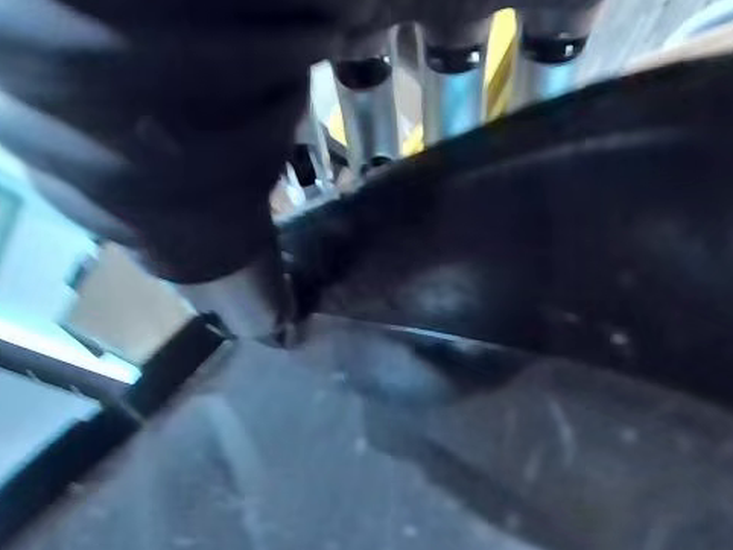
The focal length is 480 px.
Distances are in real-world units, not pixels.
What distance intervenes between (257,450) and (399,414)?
1.46 inches

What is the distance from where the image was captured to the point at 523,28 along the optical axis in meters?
0.08

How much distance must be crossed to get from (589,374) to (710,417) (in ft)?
0.06

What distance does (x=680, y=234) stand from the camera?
0.303ft

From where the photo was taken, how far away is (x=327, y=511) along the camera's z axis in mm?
84

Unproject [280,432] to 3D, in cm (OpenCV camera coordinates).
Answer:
(-2.0, 3.7, 11.1)

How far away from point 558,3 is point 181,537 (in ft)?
0.39

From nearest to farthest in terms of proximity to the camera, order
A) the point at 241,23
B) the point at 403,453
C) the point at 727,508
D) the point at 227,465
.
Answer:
the point at 241,23
the point at 727,508
the point at 403,453
the point at 227,465

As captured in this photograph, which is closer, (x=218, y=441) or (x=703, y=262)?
(x=703, y=262)

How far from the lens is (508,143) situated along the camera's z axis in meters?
0.10

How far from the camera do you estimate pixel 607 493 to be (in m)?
0.07

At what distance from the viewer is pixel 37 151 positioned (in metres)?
0.05

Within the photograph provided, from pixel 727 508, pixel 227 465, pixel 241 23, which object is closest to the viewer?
pixel 241 23

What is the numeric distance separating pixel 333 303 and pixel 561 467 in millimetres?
62

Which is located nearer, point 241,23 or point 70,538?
point 241,23

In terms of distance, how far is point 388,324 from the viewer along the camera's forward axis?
0.12 m

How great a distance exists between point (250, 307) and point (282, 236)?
0.096 ft

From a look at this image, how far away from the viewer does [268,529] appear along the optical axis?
0.300 feet

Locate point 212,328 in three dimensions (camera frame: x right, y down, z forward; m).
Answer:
(-0.059, 0.021, 0.181)

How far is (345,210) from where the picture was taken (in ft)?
0.32

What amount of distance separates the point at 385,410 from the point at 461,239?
42mm

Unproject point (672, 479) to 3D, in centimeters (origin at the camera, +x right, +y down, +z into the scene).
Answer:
(4.5, 3.0, 6.9)

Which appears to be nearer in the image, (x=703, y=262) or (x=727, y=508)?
(x=727, y=508)
